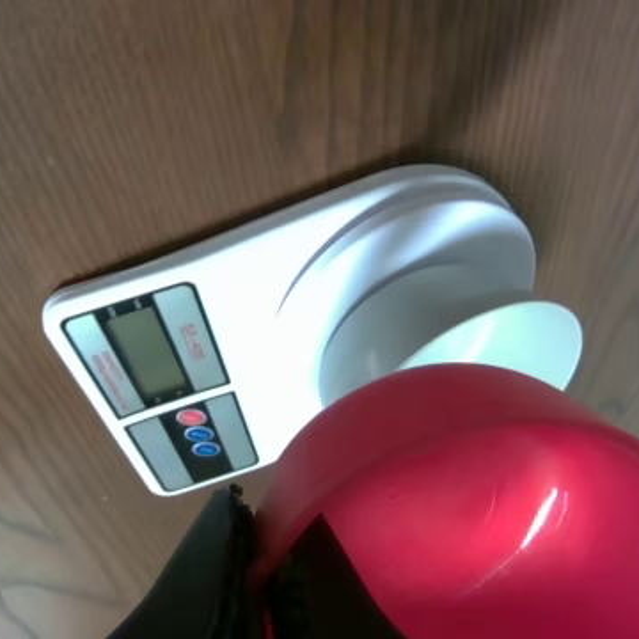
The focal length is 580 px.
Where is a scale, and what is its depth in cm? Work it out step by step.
Location: (215, 339)
Opposite edges: (82, 387), (532, 263)
Apparent size = √((532 − 82)² + (387 − 263)²) = 467 px
Real size ≈ 21.4 cm
Depth = focal length × real size / apparent size = 580 × 21.4 / 467 = 26.6 cm
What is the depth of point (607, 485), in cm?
9.7
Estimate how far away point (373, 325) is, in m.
0.229
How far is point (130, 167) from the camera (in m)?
0.211
